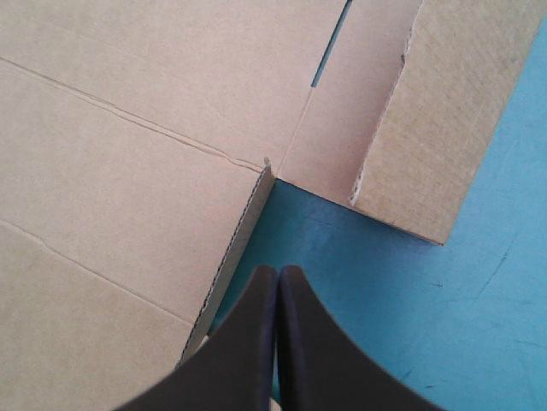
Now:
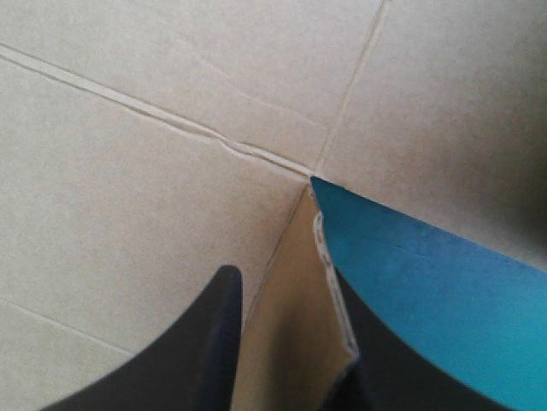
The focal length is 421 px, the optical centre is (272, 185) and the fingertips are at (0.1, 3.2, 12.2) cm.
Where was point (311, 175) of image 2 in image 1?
[275, 177]
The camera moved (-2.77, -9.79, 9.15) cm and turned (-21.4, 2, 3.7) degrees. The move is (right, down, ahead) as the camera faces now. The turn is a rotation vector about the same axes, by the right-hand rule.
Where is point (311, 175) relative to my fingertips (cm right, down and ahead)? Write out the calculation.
Same point in image 1: (275, 177)
Lens distortion: small
With the camera's turn undone = (275, 177) rotated by (21.4, -2, -3.7) degrees = (254, 11)
Disparity in y = 11 - 175 = -164 px
Pixels from centre = 11 - 185 = -174 px
Depth = (focal length * move down - pixels from centre * move ahead) / disparity = (421 * (-9.79) - (-174) * 9.15) / (-164) = (-4121.59 - (-1592.1)) / (-164) = -2529.49 / (-164) = 15.4 cm
Right of the camera = (x - centre x) * depth / focal length = (311 - 272) * 15.4 / 421 = 1.4 cm
Down from the camera = (y - centre y) * depth / focal length = (175 - 185) * 15.4 / 421 = -0.4 cm
From the fingertips = (right, down, depth) - fingertips = (1.4, -0.4, 15.4) - (0.1, 3.2, 12.2) = (1.3, -3.6, 3.2) cm
Between the fingers? no
